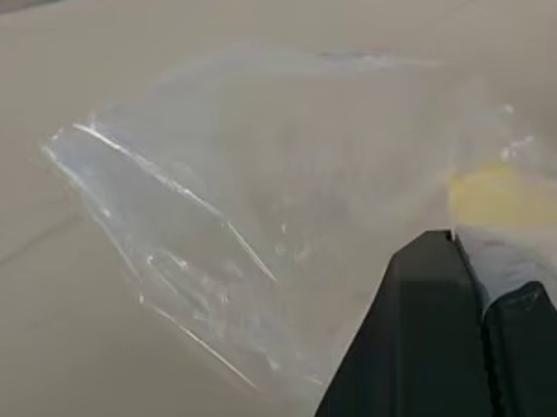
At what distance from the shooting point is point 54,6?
1.267 ft

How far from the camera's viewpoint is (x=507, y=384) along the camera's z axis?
6.3 cm

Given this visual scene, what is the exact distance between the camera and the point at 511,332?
68mm

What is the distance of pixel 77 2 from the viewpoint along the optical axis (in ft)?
1.281

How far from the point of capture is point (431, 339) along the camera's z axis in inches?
2.65
